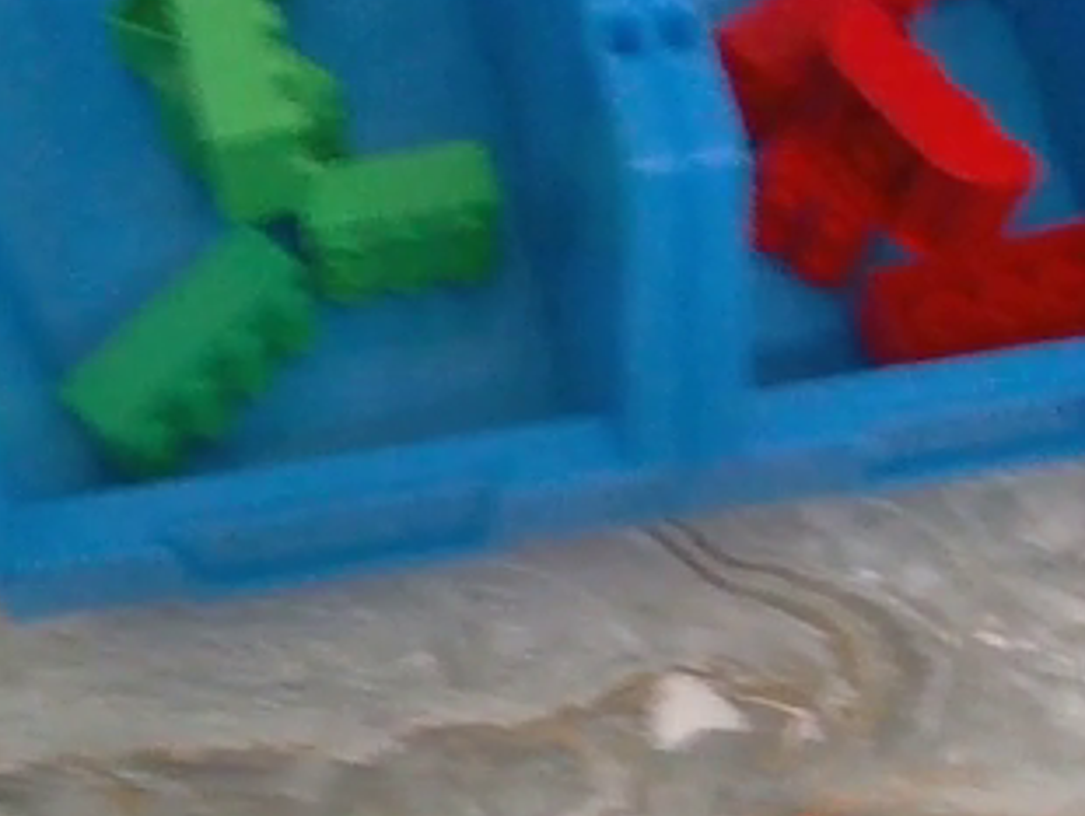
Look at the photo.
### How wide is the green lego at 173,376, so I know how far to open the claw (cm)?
Probably around 3.4 cm.

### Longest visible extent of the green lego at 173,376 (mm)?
Approximately 64 mm.

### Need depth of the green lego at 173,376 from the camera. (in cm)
Roughly 32.2 cm from the viewpoint.

